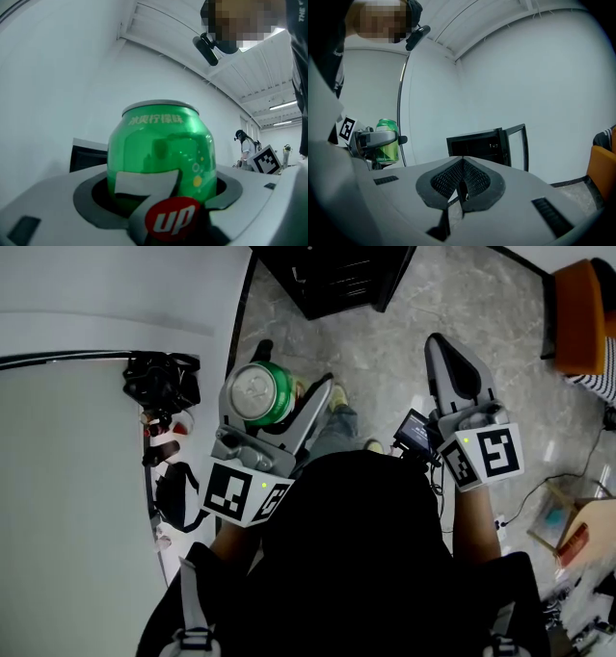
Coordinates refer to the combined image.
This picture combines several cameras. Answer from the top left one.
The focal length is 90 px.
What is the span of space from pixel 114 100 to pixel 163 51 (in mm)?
1250

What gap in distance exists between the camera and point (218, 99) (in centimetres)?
197.3

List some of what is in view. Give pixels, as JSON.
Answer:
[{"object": "green drink can", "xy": [161, 154]}]

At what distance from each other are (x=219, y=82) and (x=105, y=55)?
2.537m

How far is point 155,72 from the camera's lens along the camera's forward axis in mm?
1410

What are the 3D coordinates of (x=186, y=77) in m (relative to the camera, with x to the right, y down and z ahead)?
(0.685, -0.935, 1.666)

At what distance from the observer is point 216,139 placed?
1.737m

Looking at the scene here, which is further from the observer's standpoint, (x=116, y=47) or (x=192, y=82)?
(x=192, y=82)

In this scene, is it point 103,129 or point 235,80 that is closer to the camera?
point 103,129

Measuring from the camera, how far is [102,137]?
3.270 ft

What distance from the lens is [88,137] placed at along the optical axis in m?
0.918

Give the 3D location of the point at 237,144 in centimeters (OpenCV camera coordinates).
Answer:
(248.7, 70.7, 208.7)

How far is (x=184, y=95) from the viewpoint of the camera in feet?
5.130

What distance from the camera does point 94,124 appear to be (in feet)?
3.196

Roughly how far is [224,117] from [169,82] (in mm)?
1758

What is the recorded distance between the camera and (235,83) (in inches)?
69.32

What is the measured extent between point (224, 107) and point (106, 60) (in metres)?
2.870

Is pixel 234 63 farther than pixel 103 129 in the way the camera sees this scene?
Yes
